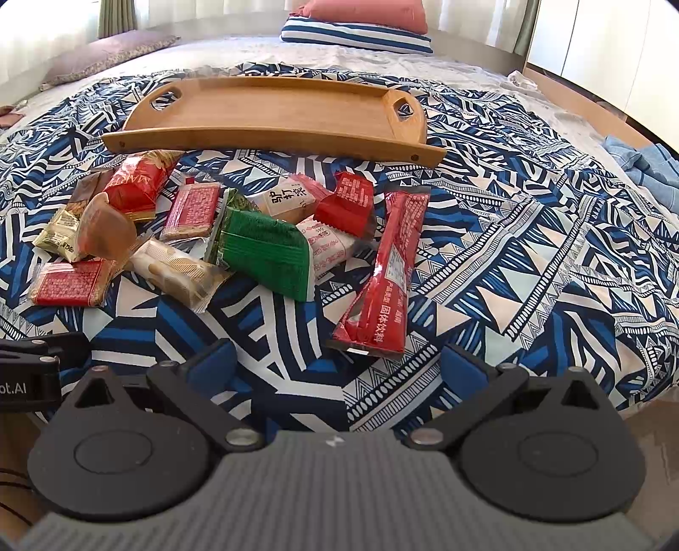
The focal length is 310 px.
the spot at pixel (192, 92) z distance from camera ... 41.5 cm.
the spot at pixel (363, 332) z distance from camera ... 14.9 cm.
the spot at pixel (374, 55) z distance from camera ... 91.8 cm.
the spot at pixel (229, 34) z distance from camera ... 130.4 cm.
the spot at pixel (258, 529) z distance from camera ... 3.4 cm.
the spot at pixel (504, 257) z distance from camera ... 20.7 cm.
depth at the spot at pixel (329, 139) ... 28.8 cm.
